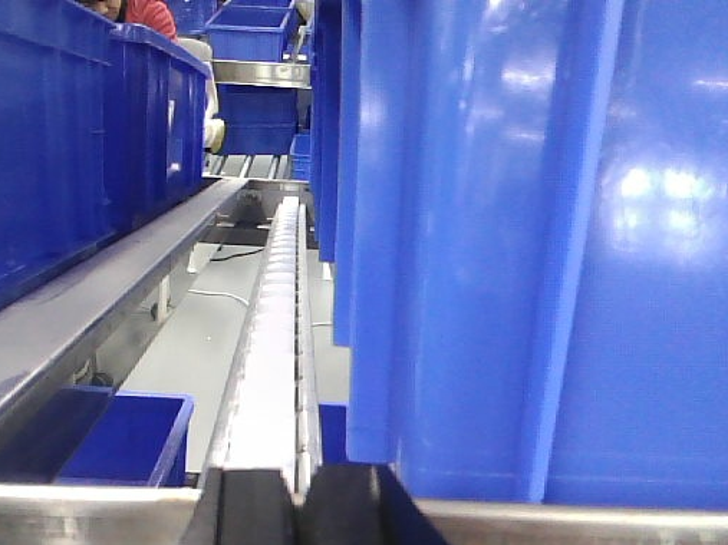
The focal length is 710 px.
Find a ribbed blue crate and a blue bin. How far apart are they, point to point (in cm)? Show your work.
Ribbed blue crate: pixel (155, 82), depth ≈ 63.0 cm
Blue bin: pixel (544, 235), depth ≈ 16.9 cm
Offset across the image ≈ 26.1 cm
Depth offset = 63.0 − 16.9 = 46.1 cm
Straight-line distance = √(offset across the image² + depth offset²) = √(26.1² + 46.1²) = 53.0 cm
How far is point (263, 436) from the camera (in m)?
0.281
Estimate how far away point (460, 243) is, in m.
0.171
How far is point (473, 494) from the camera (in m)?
0.191
